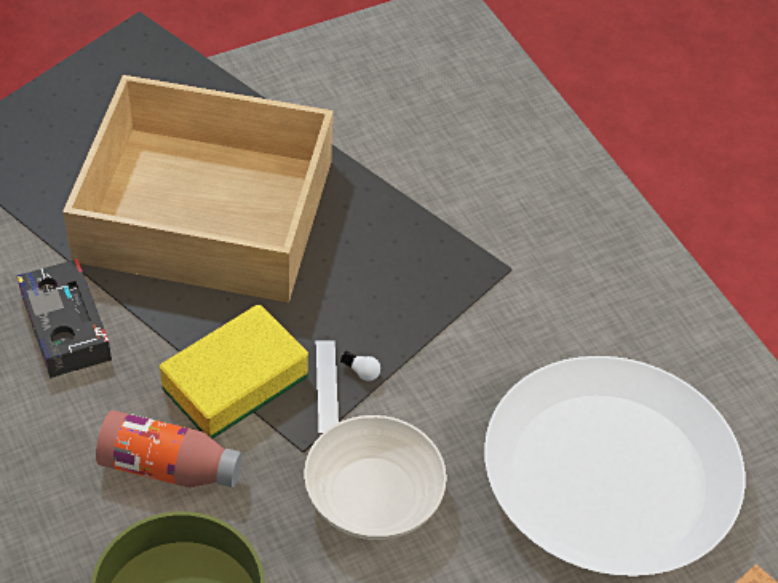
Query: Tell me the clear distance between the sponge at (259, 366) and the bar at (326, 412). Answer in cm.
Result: 0.8
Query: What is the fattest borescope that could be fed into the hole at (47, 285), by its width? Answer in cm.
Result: 1.7
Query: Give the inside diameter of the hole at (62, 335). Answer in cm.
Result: 2.1
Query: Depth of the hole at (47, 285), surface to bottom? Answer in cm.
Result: 0.9
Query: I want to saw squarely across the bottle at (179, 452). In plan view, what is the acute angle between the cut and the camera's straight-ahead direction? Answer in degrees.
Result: 14
